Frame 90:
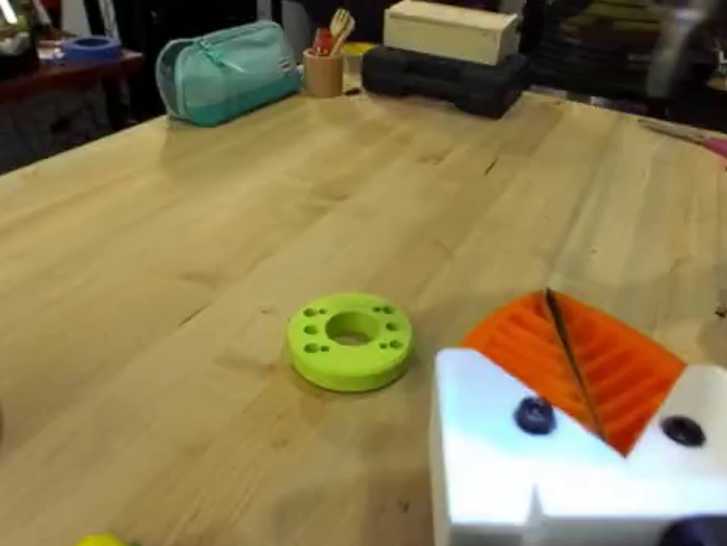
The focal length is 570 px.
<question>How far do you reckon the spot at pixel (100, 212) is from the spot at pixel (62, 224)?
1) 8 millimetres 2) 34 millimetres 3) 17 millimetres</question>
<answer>2) 34 millimetres</answer>
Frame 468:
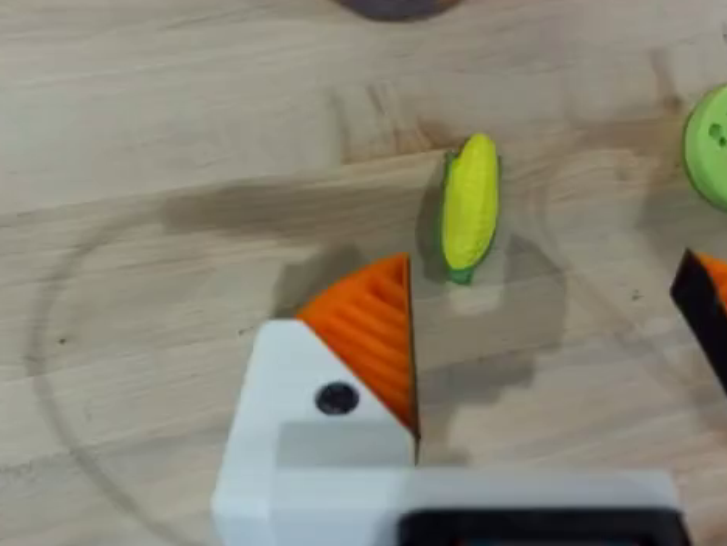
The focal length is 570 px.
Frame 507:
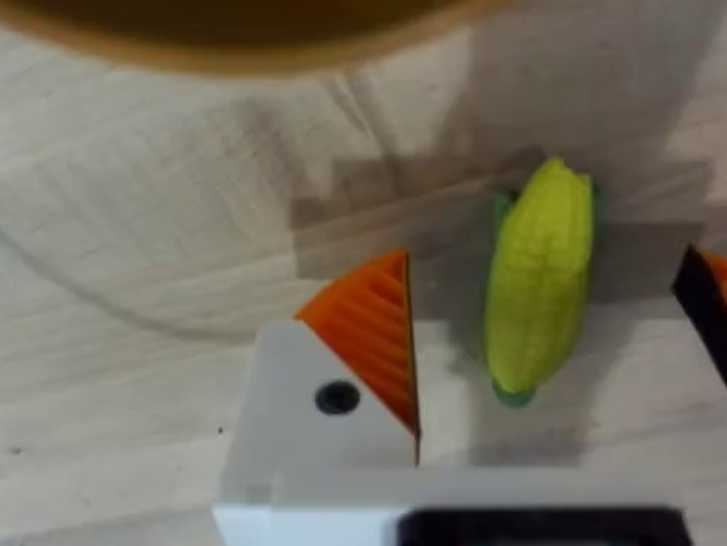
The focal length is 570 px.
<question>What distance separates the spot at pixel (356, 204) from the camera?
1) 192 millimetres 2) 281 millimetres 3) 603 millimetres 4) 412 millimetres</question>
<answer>1) 192 millimetres</answer>
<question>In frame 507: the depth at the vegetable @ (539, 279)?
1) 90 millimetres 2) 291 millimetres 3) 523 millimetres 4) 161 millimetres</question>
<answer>4) 161 millimetres</answer>
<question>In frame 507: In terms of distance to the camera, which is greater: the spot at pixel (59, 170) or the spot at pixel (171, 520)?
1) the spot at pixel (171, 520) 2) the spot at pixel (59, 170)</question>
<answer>1) the spot at pixel (171, 520)</answer>
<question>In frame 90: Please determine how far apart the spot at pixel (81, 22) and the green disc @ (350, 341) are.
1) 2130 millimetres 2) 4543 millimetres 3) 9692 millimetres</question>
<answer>1) 2130 millimetres</answer>
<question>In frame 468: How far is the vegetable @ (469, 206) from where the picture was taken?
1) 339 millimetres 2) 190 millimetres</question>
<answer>1) 339 millimetres</answer>
